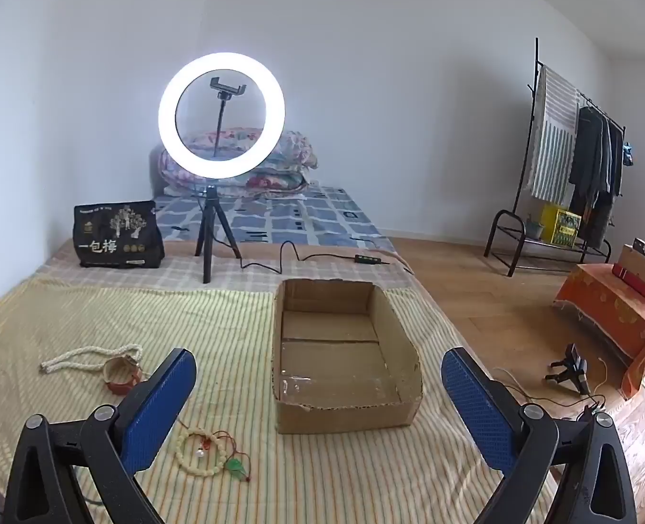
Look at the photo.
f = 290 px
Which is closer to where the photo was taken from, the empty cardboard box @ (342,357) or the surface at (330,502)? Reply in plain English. The surface at (330,502), it seems.
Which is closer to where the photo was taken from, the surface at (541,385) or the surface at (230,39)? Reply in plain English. The surface at (541,385), it seems.
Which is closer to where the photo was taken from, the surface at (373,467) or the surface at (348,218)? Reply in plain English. The surface at (373,467), it seems.
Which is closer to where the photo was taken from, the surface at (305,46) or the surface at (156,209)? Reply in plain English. The surface at (156,209), it seems.
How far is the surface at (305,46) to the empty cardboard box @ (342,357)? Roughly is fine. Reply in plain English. Around 1780 millimeters.
